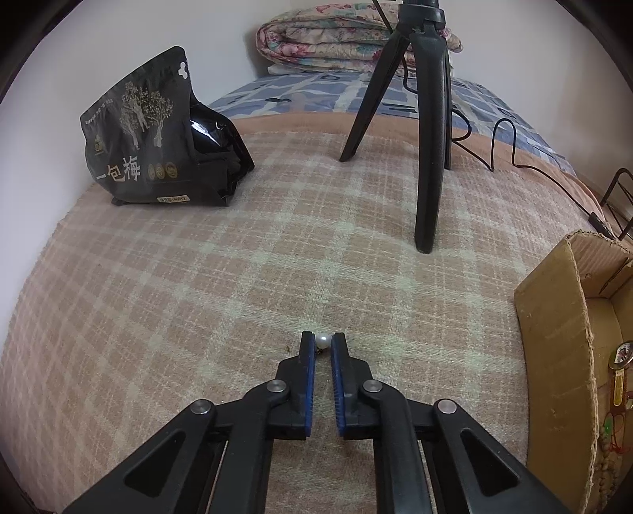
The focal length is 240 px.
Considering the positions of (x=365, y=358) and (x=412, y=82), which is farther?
(x=412, y=82)

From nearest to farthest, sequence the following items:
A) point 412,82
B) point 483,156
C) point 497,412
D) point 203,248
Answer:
point 497,412 → point 203,248 → point 483,156 → point 412,82

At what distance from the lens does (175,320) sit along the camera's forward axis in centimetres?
14.0

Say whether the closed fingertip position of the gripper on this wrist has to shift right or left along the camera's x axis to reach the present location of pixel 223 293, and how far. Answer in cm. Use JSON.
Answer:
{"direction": "left", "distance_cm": 6.2}

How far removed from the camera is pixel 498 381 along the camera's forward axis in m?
0.10

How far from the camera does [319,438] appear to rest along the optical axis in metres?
0.10

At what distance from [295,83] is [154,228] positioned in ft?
2.11

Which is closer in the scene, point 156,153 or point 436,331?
point 436,331

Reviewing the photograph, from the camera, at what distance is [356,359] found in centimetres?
9.6

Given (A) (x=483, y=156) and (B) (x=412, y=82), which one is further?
(B) (x=412, y=82)

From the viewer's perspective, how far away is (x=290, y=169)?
224 millimetres

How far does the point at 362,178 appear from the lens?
207mm

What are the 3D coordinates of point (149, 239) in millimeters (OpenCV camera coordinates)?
(-160, -34, 189)

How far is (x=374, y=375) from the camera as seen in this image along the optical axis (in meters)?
0.11

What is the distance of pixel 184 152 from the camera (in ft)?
0.51

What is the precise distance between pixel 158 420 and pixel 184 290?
9.1cm

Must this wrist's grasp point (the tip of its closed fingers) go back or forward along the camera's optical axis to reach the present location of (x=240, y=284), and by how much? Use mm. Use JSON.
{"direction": "forward", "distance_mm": 22}

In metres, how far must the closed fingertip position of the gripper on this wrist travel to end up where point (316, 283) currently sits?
0.04

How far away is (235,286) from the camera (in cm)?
15.0

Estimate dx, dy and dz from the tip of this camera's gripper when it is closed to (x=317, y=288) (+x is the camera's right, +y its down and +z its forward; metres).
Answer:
(-0.001, -0.028, 0.016)

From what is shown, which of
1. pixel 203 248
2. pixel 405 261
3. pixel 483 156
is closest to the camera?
pixel 405 261

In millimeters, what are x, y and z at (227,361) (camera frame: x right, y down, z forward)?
(-51, 48, 123)

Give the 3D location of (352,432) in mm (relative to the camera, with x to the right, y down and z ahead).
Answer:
(11, 50, 65)

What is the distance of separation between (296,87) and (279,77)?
0.31 meters

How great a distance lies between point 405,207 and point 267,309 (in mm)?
132

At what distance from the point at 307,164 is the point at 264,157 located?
5.7cm

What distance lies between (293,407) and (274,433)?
0.037ft
